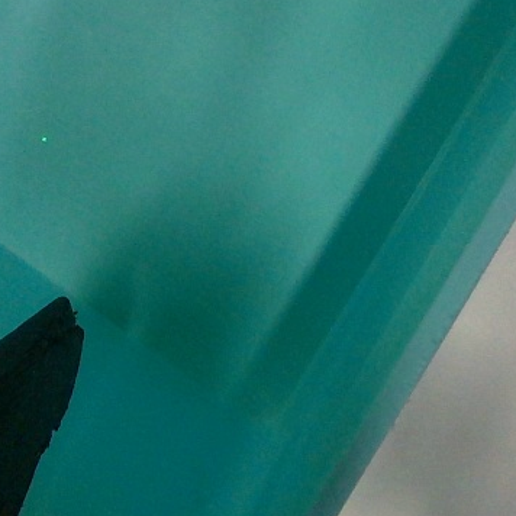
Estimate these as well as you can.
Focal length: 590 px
Tell me the sideways offset of the turquoise bin relative to the end effector. 2.3 centimetres left.
fingertips to the turquoise bin, forward component along the gripper's pointing direction only? Approx. 10.6 centimetres.
